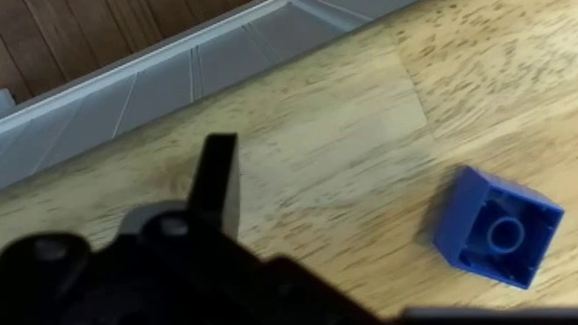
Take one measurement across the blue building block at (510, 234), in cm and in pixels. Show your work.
Real span ≈ 3.6 cm
Edges: (446, 209), (546, 249)
Apparent span = √((546 - 446)² + (249 - 209)²) = 108 px
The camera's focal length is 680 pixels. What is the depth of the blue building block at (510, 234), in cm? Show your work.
Distance from the camera = focal length · real span / apparent span = 680 · 3.6 / 108 = 22.7 cm
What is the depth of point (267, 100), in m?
0.237
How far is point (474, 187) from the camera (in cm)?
23.5
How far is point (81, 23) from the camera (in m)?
1.135
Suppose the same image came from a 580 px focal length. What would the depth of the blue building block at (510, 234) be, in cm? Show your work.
Distance from the camera = focal length · real span / apparent span = 580 · 3.6 / 108 = 19.3 cm
